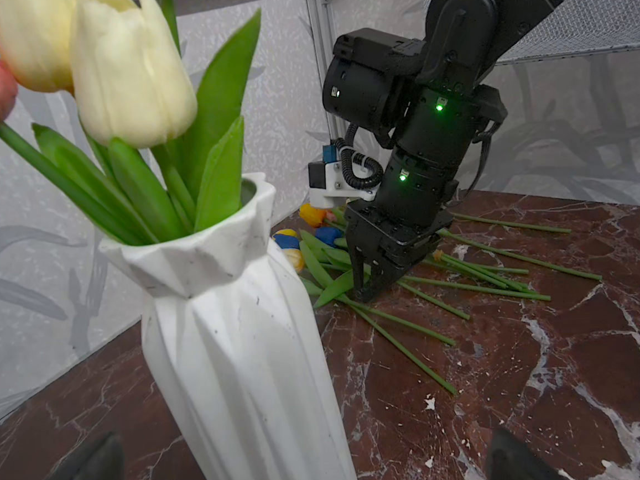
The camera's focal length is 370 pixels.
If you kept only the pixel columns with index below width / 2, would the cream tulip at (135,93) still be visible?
yes
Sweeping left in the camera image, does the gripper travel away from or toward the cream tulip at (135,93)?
toward
